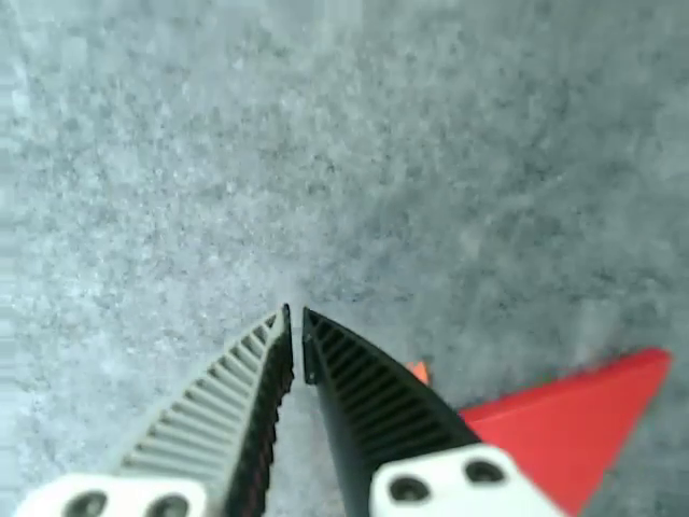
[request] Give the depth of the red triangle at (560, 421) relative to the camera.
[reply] About 14.2 centimeters.
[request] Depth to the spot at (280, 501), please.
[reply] About 15.9 centimeters.
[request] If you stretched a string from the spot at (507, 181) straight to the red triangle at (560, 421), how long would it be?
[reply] About 7.2 centimeters.
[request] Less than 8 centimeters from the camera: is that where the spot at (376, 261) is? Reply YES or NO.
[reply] NO.
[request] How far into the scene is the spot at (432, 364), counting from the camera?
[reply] About 14.7 centimeters.
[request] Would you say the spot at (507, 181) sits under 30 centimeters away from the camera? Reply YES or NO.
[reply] YES.
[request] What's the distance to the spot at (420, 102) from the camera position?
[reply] About 13.1 centimeters.
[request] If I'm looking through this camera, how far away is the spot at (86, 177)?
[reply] About 14.0 centimeters.
